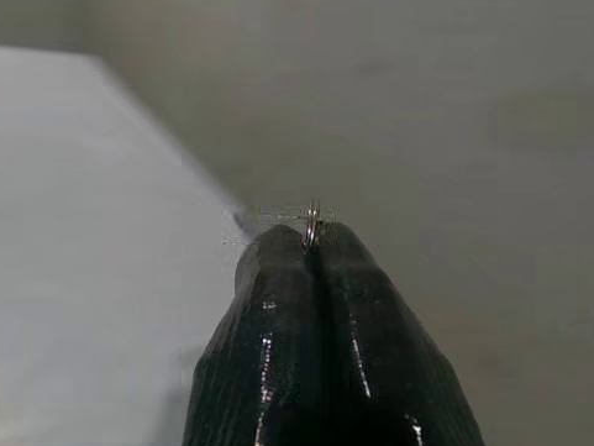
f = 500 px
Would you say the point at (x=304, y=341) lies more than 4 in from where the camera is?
Nope
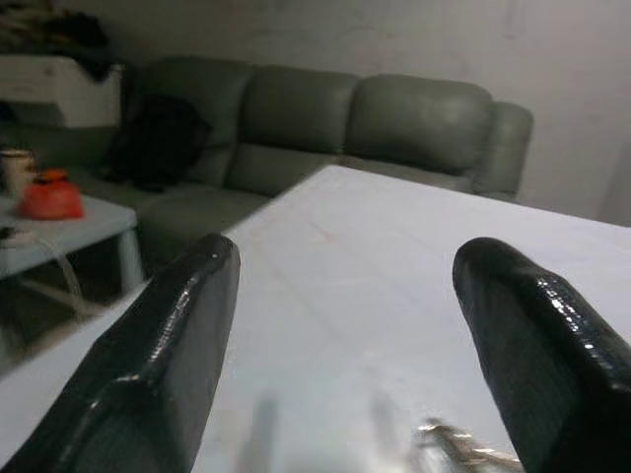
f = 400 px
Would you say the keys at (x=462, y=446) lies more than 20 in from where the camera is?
Nope
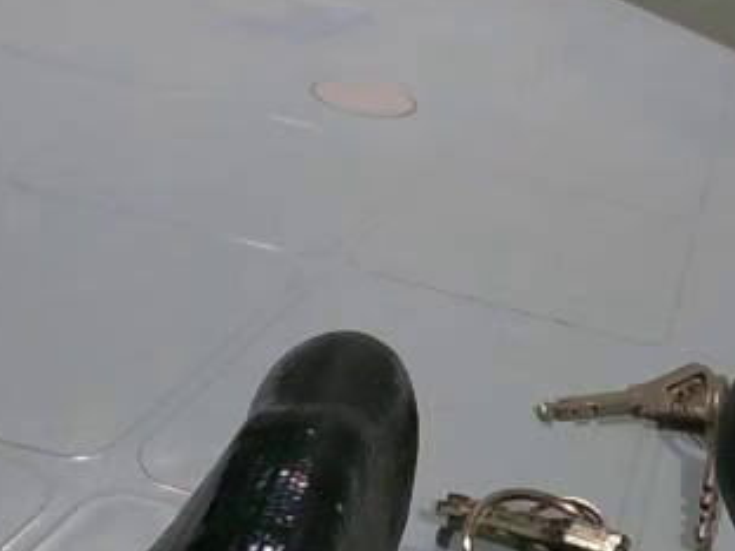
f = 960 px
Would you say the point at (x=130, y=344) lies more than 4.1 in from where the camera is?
Yep
